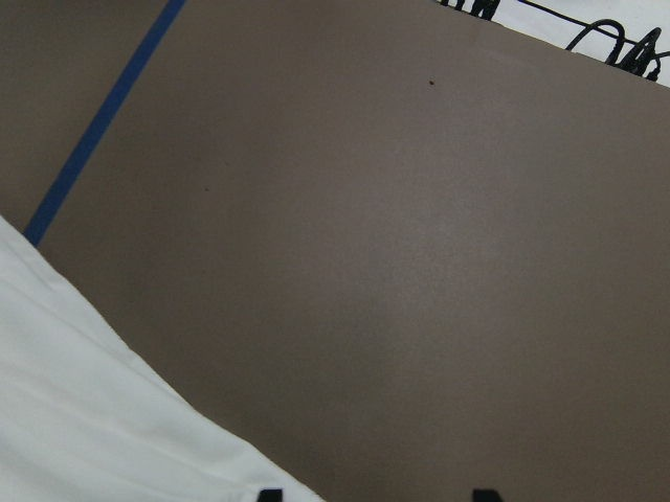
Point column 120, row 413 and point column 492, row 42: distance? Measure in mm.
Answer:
Estimated: 354 millimetres.
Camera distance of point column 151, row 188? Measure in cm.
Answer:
Somewhere near 27.7 centimetres.
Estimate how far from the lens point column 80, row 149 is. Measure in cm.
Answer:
Depth: 27.8 centimetres.
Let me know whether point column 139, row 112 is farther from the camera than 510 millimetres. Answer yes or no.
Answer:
No.
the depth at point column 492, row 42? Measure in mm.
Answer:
Roughly 371 millimetres.
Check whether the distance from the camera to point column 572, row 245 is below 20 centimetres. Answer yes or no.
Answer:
No.
